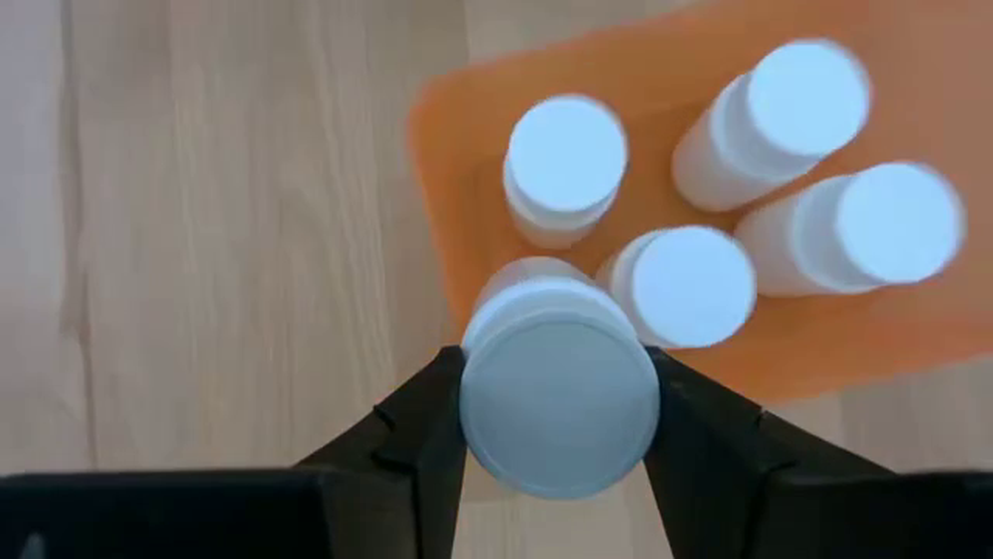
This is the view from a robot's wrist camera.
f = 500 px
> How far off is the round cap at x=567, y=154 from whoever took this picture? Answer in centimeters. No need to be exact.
16 centimeters
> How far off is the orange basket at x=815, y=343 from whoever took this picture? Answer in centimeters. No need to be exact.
22 centimeters
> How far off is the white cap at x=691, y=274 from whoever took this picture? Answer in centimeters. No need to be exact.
15 centimeters
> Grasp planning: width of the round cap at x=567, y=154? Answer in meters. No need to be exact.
0.04 meters
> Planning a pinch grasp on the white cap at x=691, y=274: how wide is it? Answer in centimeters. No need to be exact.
4 centimeters
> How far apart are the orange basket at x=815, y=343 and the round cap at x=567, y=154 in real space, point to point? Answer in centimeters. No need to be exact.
15 centimeters
